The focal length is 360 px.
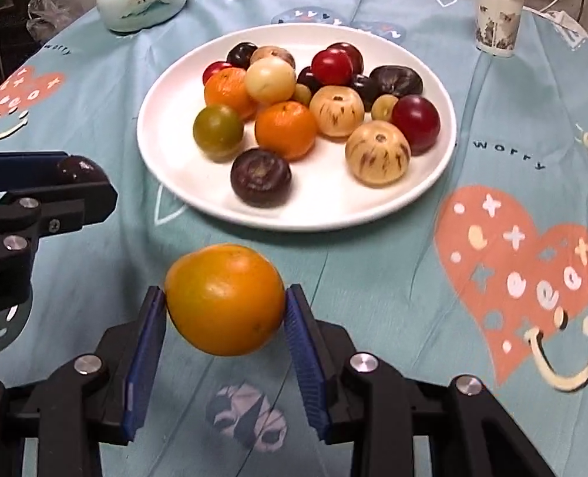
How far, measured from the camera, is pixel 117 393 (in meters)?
0.067

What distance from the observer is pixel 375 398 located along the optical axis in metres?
0.070

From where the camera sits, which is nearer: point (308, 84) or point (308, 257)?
point (308, 257)

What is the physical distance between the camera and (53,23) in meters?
0.823

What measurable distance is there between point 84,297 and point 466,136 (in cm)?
32.9

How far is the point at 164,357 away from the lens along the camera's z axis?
7.75 inches

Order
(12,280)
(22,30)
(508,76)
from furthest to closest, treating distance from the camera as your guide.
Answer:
(22,30) → (508,76) → (12,280)

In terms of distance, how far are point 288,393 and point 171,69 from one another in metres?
0.288

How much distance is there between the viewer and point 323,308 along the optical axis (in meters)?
0.211

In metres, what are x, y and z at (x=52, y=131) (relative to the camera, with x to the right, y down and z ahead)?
(-0.251, -0.110, 0.305)

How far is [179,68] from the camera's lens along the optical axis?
0.301 meters

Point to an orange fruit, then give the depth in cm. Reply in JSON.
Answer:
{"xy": [225, 299], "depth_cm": 10.3}

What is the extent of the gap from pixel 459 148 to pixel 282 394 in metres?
0.232

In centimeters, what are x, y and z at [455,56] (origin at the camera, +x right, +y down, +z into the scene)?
(19.7, -20.1, 35.0)

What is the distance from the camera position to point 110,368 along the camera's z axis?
7.3 centimetres

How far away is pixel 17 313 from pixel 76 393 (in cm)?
21.2

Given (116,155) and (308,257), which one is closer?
(308,257)

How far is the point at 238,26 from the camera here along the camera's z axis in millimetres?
393
